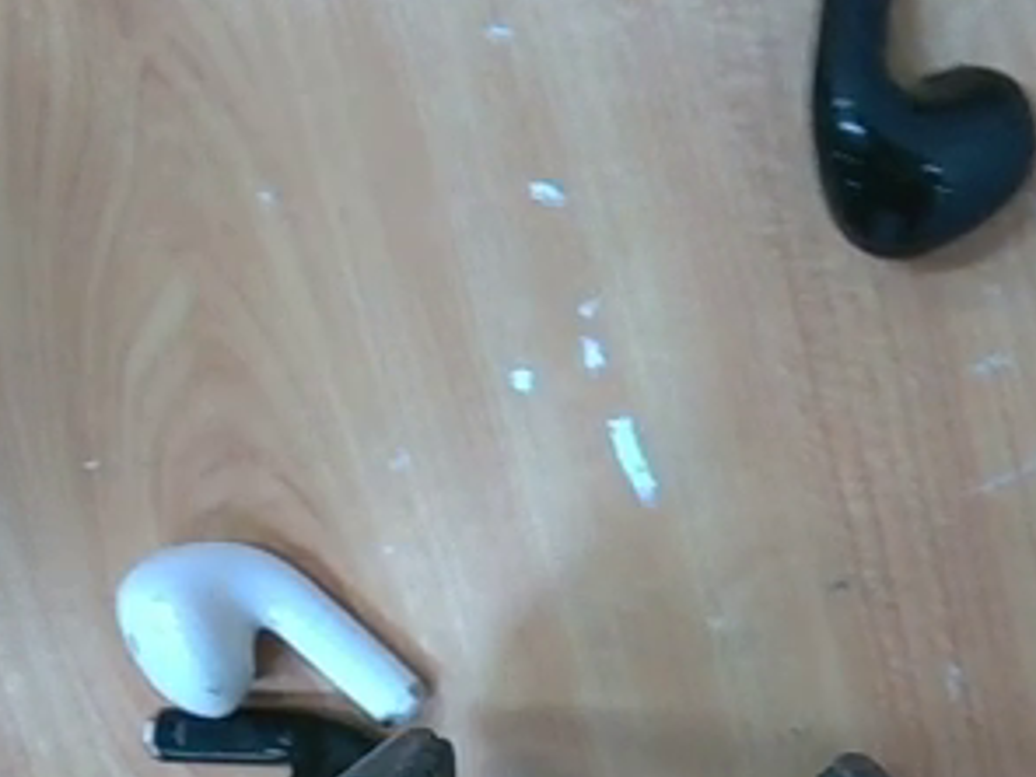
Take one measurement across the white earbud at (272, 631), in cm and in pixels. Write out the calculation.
Actual span ≈ 2.5 cm
Edge pixels: (119, 625), (371, 635)
Span in the image = √((371 - 119)² + (635 - 625)²) = 252 px
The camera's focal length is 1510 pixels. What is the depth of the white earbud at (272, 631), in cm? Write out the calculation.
Depth = focal length × actual span / span in the image = 1510 × 2.5 / 252 = 15.0 cm
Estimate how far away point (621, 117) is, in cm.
13.8
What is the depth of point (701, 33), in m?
0.134
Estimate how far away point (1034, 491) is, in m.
0.139
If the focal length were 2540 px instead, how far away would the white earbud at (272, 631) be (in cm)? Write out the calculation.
Depth = focal length × actual span / span in the image = 2540 × 2.5 / 252 = 25.2 cm
